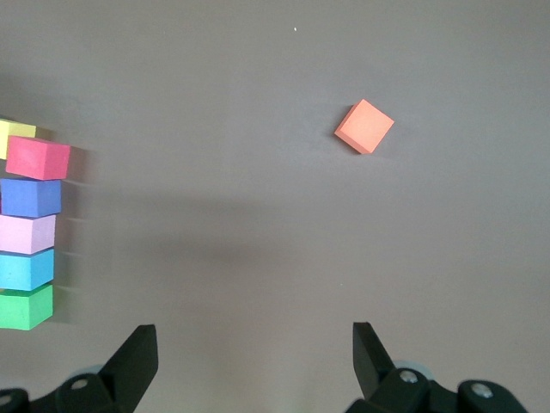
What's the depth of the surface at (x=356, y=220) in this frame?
0.596 m
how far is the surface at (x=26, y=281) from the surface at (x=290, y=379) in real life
0.504 m
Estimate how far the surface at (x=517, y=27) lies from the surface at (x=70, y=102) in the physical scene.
0.768 m
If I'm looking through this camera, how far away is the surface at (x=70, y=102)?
0.576 m
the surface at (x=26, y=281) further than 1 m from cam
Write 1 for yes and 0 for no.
0
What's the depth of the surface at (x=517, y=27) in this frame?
0.546 m
